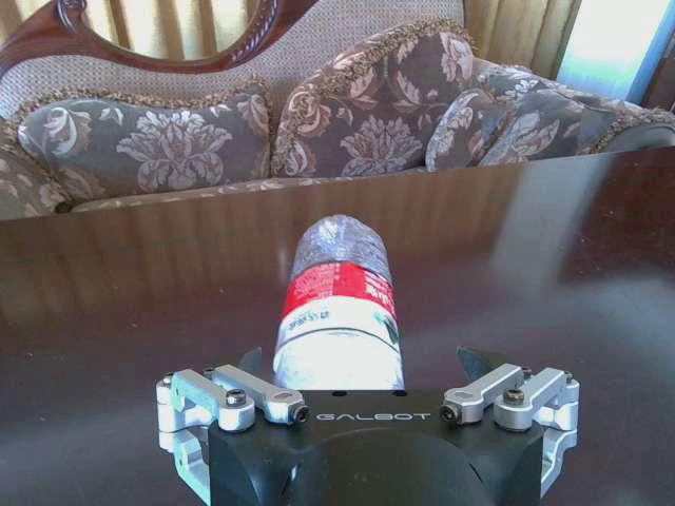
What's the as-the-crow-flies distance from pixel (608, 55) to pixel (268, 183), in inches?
66.3 inches

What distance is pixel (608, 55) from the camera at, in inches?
73.3 inches

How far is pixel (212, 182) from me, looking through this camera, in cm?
129.2 centimeters

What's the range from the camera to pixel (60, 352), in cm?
25.2 centimeters

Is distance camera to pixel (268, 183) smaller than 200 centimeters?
yes

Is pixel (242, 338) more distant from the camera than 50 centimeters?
no

